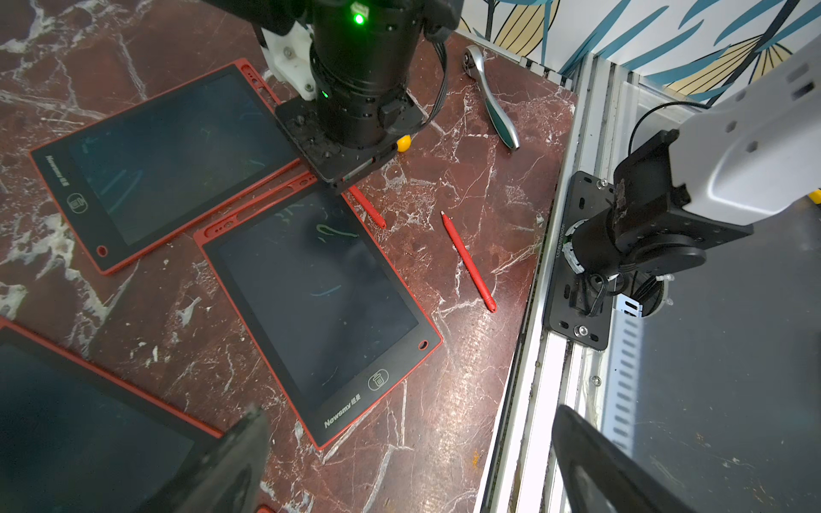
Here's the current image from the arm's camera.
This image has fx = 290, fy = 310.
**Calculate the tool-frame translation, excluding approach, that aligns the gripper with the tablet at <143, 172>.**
266mm to the left, 28mm up

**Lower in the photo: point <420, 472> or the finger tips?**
point <420, 472>

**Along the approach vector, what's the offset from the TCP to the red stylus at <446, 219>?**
247mm

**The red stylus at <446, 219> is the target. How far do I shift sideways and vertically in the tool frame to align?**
42mm to the right, 26mm down

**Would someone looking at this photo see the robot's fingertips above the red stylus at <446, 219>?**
no

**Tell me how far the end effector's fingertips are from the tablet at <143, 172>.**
352mm

